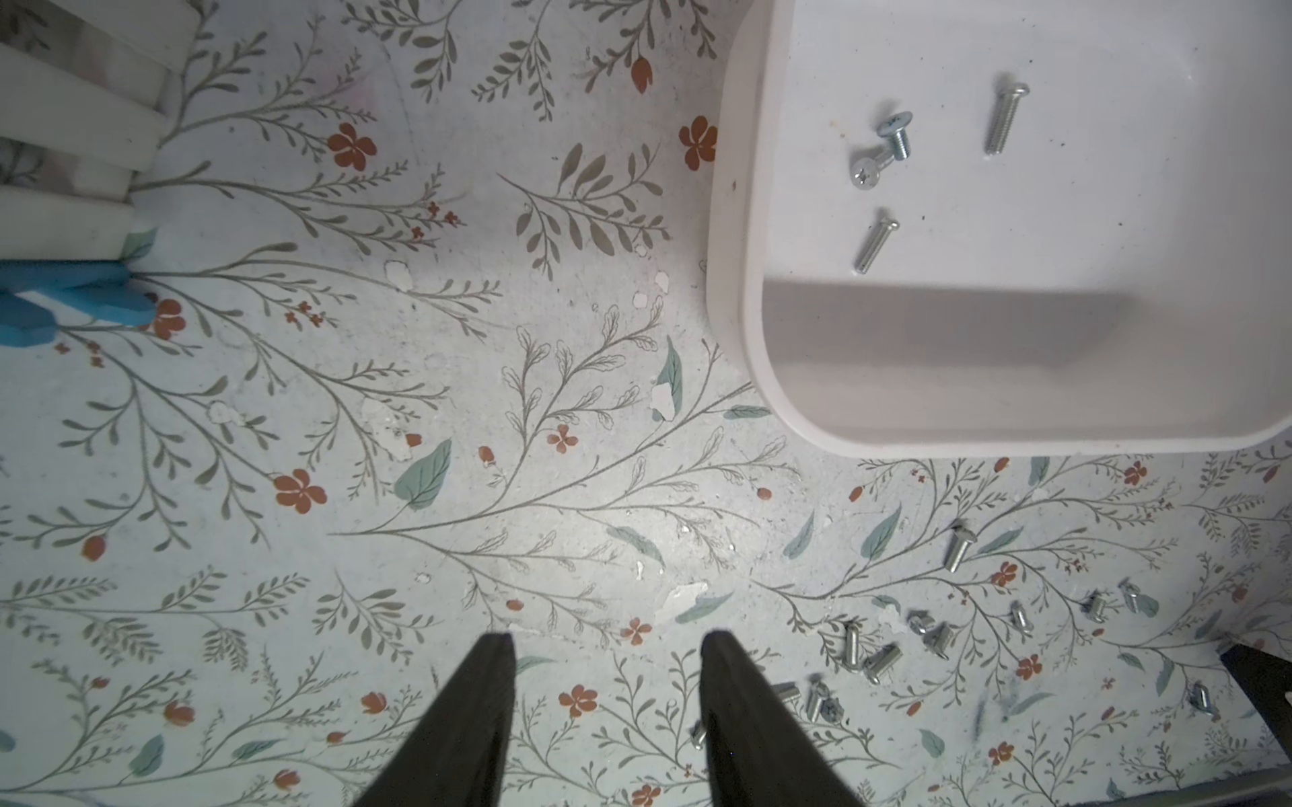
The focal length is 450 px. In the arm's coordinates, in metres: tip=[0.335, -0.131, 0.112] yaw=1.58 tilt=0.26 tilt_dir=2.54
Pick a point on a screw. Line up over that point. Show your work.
Screw: at (1016, 91)
Going straight down, the gripper lands at: (581, 456)
Offset right in the picture ≈ 0.175 m
Offset up in the picture ≈ 0.138 m
Picture right, in the arm's axes = (cos(yaw), sin(yaw)) = (cos(1.58), sin(1.58)) = (-0.009, 1.000)
Picture up, in the arm's axes = (-sin(yaw), cos(yaw)) = (-1.000, -0.009)
Move = offset right × picture right + offset up × picture up = 0.175 × (-0.009, 1.000) + 0.138 × (-1.000, -0.009) = (-0.140, 0.174) m
Target = tip + move = (0.335, -0.131) + (-0.140, 0.174) = (0.195, 0.043) m
Length of the move = √((-0.140)² + 0.174²) = 0.223 m
Already lined up (within 0.02 m)? 0.223 ≥ 0.02, so no
